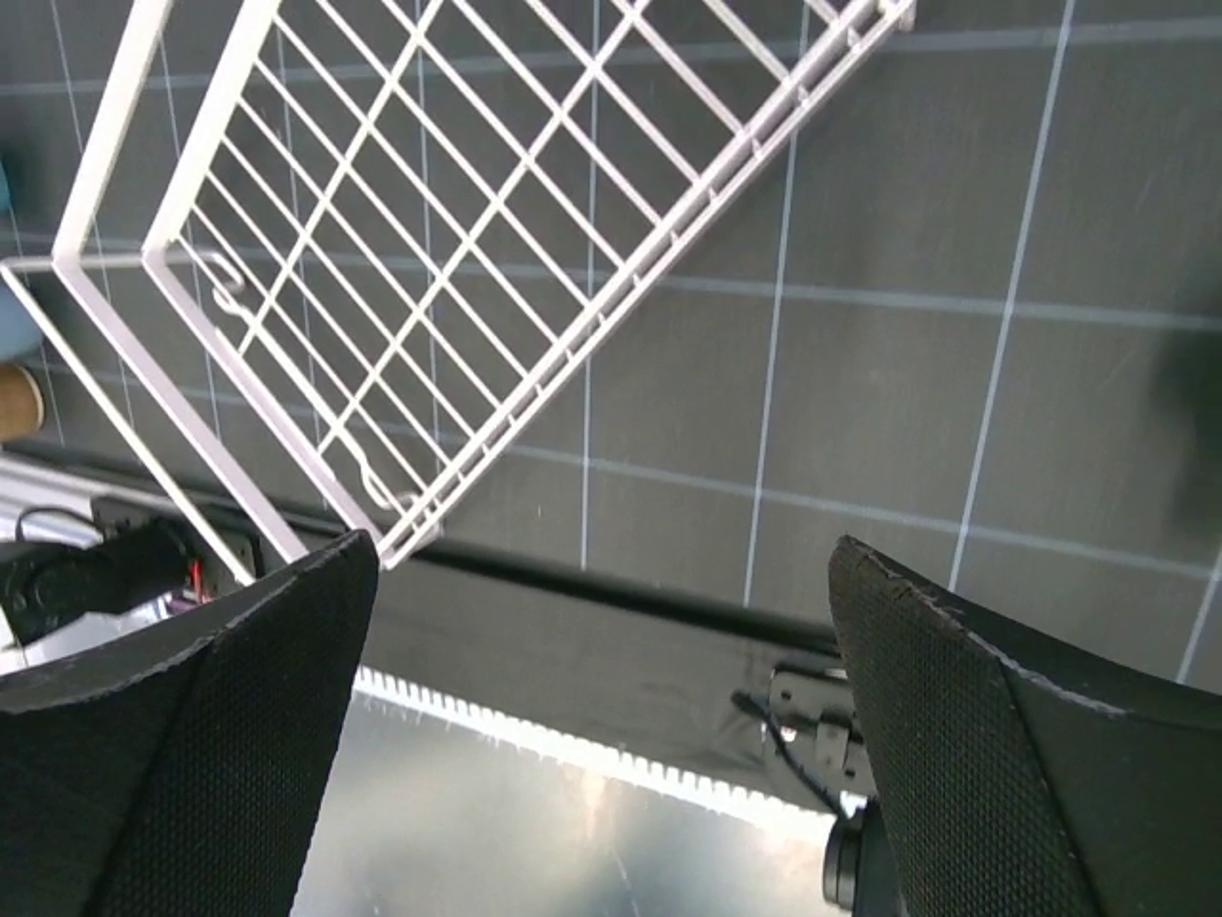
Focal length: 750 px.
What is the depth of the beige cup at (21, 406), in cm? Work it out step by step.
Physical size ≈ 5.9 cm
Endpoints: (21, 367), (21, 434)
Size in the image = 434 - 367 = 67 px
Distance = focal length · physical size / size in the image = 750 · 5.9 / 67 = 66.0 cm
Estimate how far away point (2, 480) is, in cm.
72.4
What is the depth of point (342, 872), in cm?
66.8
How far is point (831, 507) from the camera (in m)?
0.395
